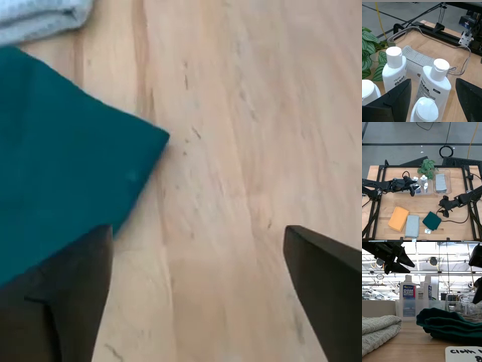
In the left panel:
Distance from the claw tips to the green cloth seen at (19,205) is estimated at 111 mm.
